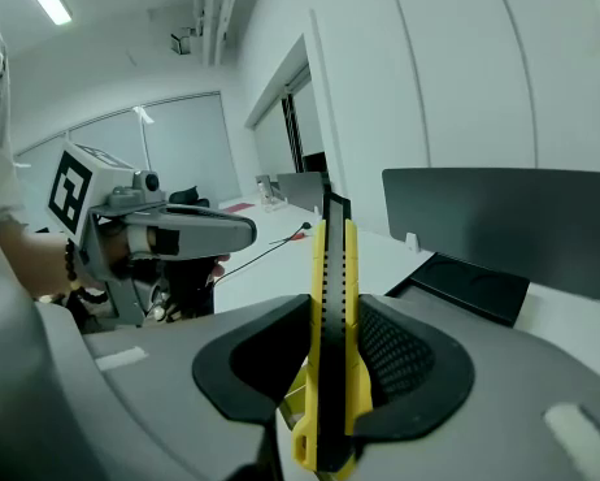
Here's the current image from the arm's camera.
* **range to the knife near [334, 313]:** 0.118 meters
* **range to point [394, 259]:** 0.536 meters
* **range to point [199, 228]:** 0.151 meters
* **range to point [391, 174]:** 0.502 meters
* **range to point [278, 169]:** 2.210 meters
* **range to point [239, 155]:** 2.728 meters
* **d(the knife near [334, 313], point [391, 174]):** 0.509 meters
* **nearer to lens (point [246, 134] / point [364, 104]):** Point [364, 104]
